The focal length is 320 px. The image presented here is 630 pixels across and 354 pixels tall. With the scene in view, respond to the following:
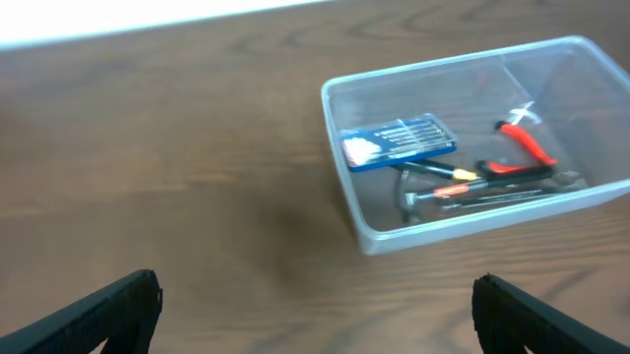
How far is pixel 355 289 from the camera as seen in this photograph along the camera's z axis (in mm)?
333

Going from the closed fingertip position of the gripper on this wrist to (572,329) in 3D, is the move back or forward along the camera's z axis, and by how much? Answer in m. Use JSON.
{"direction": "back", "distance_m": 0.033}

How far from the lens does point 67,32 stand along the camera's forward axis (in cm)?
55.9

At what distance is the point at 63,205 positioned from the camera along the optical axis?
39.8 cm

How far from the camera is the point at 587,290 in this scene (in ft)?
1.055

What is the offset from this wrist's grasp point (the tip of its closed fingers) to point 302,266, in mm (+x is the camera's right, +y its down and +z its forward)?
(-15, 64, 252)

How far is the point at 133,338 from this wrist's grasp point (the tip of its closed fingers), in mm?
50

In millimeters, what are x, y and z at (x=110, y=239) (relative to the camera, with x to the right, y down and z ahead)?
(-243, 73, 372)

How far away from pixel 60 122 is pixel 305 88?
36.5cm

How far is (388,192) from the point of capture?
1.263 ft

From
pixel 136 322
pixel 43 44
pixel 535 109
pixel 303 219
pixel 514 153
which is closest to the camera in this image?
pixel 136 322

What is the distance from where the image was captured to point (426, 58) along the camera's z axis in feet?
1.618

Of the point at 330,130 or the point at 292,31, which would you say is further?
the point at 292,31

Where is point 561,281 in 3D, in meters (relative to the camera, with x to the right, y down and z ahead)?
(0.252, 0.108, 0.327)

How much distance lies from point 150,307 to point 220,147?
0.358 meters

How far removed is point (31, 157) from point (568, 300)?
0.675m

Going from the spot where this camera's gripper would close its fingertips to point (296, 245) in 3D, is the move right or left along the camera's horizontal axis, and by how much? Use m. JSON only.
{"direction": "left", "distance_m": 0.022}

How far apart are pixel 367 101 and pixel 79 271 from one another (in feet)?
1.250

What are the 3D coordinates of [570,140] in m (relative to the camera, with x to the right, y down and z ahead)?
(0.324, -0.048, 0.406)

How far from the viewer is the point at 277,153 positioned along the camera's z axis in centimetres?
42.1

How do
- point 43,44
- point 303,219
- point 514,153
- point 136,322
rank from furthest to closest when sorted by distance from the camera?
point 43,44 → point 514,153 → point 303,219 → point 136,322

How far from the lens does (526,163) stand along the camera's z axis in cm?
39.0

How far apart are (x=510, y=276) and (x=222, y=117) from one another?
0.406m

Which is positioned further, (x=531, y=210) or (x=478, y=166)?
(x=478, y=166)

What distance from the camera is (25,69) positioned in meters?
0.527

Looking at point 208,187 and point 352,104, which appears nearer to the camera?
point 352,104

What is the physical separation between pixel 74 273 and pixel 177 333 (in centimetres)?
14.5
